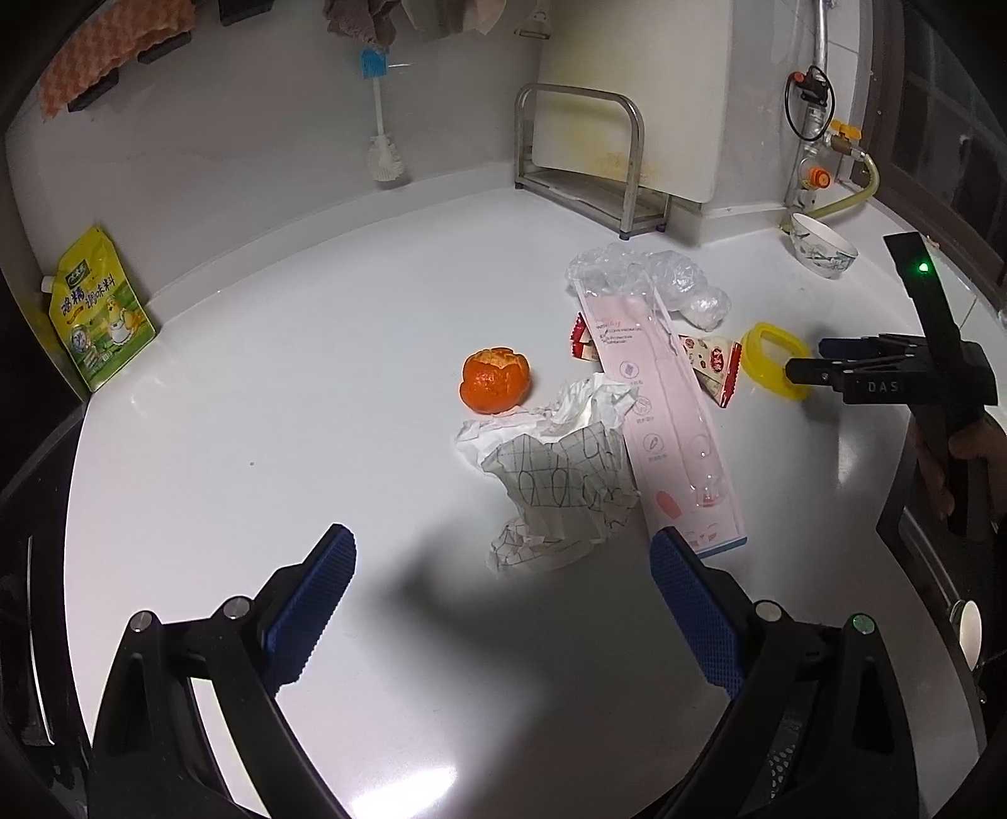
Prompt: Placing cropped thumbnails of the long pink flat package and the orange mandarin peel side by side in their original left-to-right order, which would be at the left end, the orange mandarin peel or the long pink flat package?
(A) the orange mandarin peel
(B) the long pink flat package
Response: A

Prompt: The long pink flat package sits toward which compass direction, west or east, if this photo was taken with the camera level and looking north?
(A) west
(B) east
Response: B

